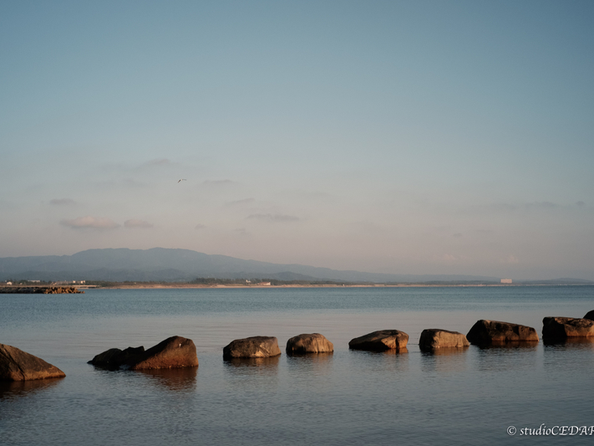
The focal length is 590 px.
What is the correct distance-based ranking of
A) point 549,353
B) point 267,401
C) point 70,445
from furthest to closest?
1. point 549,353
2. point 267,401
3. point 70,445

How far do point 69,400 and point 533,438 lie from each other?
36.2 ft

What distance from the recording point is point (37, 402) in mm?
14793

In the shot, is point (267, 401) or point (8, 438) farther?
point (267, 401)

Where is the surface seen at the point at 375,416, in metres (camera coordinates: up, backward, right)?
(-4.36, -13.35, 1.77)

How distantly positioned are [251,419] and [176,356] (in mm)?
8023

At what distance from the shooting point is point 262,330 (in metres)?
37.5

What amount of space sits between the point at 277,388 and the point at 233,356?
6.61m

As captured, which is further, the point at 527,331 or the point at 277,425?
the point at 527,331

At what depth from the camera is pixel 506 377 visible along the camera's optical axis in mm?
18222

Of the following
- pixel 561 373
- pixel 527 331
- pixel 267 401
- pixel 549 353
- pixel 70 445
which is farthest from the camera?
pixel 527 331

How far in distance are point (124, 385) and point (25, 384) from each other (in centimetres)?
285

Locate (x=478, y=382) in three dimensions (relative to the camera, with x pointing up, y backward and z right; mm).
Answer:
(-4693, -17408, 5325)

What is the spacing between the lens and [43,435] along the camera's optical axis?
11.7 meters

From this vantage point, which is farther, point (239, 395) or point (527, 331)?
point (527, 331)

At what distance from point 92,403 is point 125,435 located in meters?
3.42

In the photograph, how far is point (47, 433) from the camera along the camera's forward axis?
38.8 feet

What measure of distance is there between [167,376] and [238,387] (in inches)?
118

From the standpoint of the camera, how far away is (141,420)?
12941mm

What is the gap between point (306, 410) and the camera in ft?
45.8

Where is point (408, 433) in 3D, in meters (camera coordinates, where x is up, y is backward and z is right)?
(-4.22, -11.85, 2.24)

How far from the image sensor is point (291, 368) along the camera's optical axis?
67.3 feet

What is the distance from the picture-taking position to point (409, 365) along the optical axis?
2105cm
